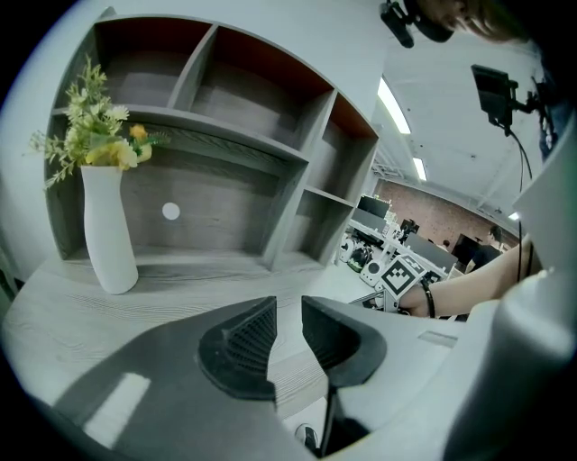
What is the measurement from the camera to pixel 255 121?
308 millimetres

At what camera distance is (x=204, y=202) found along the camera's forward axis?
0.35 meters

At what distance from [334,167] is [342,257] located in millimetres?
2333

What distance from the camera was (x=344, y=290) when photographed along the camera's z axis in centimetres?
43.3

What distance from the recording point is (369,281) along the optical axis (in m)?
1.92

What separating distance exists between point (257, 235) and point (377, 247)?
11.041 ft

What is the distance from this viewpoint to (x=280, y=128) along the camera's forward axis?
34.8 centimetres

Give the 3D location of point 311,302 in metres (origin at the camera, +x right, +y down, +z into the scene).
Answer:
(0.018, 0.052, 0.090)

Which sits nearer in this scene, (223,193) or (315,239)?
(223,193)

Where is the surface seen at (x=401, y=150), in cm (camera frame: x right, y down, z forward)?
(296.1, -207.3, 259.9)

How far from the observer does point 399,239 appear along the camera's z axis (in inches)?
79.28

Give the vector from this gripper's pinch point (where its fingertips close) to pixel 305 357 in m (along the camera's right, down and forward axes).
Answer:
(0.025, 0.181, 0.087)

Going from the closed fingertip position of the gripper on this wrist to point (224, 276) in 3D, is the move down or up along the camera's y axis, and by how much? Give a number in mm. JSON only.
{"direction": "down", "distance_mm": 68}

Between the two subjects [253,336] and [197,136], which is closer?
[253,336]

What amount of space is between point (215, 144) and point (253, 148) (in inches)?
3.81

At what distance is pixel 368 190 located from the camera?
4399 millimetres

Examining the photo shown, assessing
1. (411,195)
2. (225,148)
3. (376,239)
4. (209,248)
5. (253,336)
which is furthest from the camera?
(411,195)

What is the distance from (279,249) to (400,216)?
5.40m

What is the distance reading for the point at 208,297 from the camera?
255 millimetres

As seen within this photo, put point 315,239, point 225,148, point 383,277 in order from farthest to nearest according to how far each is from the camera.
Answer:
1. point 315,239
2. point 225,148
3. point 383,277

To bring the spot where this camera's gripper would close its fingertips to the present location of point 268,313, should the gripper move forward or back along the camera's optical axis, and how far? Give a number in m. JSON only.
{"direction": "back", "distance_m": 0.022}

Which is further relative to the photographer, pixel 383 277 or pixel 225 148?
pixel 225 148

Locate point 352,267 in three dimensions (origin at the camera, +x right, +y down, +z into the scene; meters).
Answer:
(1.203, 0.682, 2.301)

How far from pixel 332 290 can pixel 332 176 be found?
430 millimetres

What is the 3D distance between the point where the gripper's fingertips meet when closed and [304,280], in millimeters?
337

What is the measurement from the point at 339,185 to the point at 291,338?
0.54m

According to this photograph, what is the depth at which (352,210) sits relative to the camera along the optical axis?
471 millimetres
